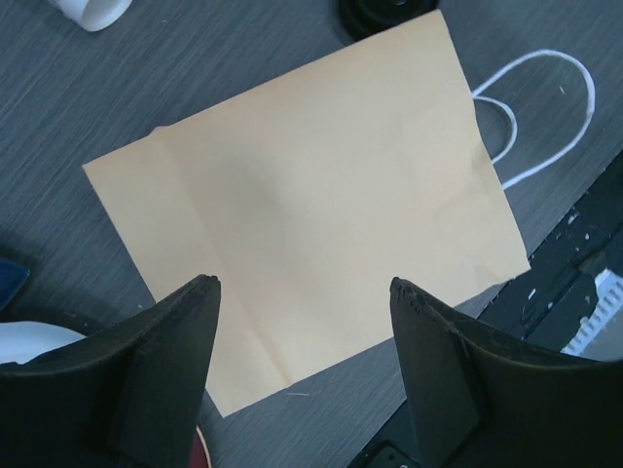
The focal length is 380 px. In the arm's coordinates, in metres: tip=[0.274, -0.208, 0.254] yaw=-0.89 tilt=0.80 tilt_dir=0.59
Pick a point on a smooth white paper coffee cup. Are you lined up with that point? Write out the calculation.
Smooth white paper coffee cup: at (93, 15)
Where the gripper would land, going straight down: (289, 246)
Gap right in the picture ~ -0.166 m
Gap up in the picture ~ 0.195 m
Picture right, in the arm's axes = (cos(yaw), sin(yaw)) = (cos(-0.89), sin(-0.89)) = (0.629, -0.777)
Picture up, in the arm's axes = (-sin(yaw), cos(yaw)) = (0.777, 0.629)
Move = gap right * picture right + gap up * picture up = -0.166 * (0.629, -0.777) + 0.195 * (0.777, 0.629) = (0.047, 0.252) m
Goal = tip + move = (0.274, -0.208) + (0.047, 0.252) = (0.321, 0.044) m
Length of the move = sqrt(0.047**2 + 0.252**2) = 0.256 m
Lined up (within 0.02 m)? 0.256 >= 0.02, so no
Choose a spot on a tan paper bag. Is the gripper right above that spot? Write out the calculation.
Tan paper bag: at (343, 177)
Where the gripper would land, going straight down: (289, 246)
Gap right in the picture ~ 0.039 m
Gap up in the picture ~ 0.050 m
Picture right, in the arm's axes = (cos(yaw), sin(yaw)) = (cos(-0.89), sin(-0.89)) = (0.629, -0.777)
Picture up, in the arm's axes = (-sin(yaw), cos(yaw)) = (0.777, 0.629)
Move = gap right * picture right + gap up * picture up = 0.039 * (0.629, -0.777) + 0.050 * (0.777, 0.629) = (0.063, 0.001) m
Goal = tip + move = (0.274, -0.208) + (0.063, 0.001) = (0.337, -0.207) m
Length of the move = sqrt(0.063**2 + 0.001**2) = 0.063 m
Lined up (within 0.02 m)? 0.063 >= 0.02, so no
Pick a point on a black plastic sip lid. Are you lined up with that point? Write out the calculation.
Black plastic sip lid: at (366, 19)
Where the gripper would land, going straight down: (289, 246)
Gap right in the picture ~ 0.072 m
Gap up in the picture ~ 0.194 m
Picture right, in the arm's axes = (cos(yaw), sin(yaw)) = (cos(-0.89), sin(-0.89)) = (0.629, -0.777)
Picture up, in the arm's axes = (-sin(yaw), cos(yaw)) = (0.777, 0.629)
Move = gap right * picture right + gap up * picture up = 0.072 * (0.629, -0.777) + 0.194 * (0.777, 0.629) = (0.196, 0.066) m
Goal = tip + move = (0.274, -0.208) + (0.196, 0.066) = (0.470, -0.142) m
Length of the move = sqrt(0.196**2 + 0.066**2) = 0.207 m
Lined up (within 0.02 m)? 0.207 >= 0.02, so no
